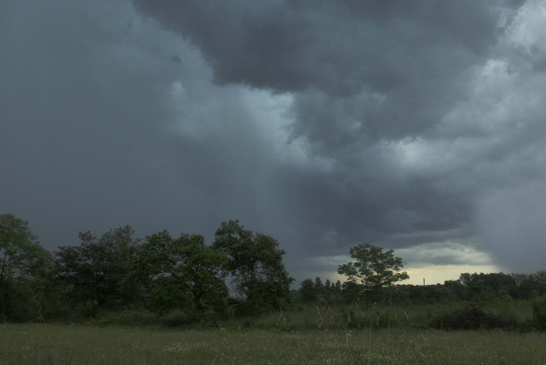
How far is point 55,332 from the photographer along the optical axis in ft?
108

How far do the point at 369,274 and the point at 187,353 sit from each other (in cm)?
3260

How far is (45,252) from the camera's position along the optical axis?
62.7 m

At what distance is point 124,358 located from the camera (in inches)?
647

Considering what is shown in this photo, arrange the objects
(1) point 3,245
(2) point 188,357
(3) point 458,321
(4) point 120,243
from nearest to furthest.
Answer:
(2) point 188,357, (3) point 458,321, (1) point 3,245, (4) point 120,243

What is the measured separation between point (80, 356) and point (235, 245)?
3609 centimetres

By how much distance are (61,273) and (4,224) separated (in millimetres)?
12690

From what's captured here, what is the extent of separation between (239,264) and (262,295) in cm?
364

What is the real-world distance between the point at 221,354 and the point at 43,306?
181 feet

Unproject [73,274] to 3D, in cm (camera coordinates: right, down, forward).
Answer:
(-2454, 1131, 7280)

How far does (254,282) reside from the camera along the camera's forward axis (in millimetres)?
51921

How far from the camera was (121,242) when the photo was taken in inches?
2980

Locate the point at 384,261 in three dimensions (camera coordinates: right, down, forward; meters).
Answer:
(10.07, 6.90, 48.79)

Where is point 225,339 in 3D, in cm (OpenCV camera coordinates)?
(-196, 683, 2517)

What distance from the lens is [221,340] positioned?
82.2 feet

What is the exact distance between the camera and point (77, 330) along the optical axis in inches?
1478

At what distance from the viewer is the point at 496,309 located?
117 ft

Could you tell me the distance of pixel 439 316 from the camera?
119 ft

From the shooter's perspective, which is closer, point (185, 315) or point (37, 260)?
point (185, 315)

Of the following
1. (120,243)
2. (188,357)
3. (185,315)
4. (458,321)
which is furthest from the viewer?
(120,243)

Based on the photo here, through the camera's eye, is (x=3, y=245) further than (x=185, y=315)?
Yes

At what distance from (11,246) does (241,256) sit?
2604cm

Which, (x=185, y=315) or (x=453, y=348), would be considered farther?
(x=185, y=315)
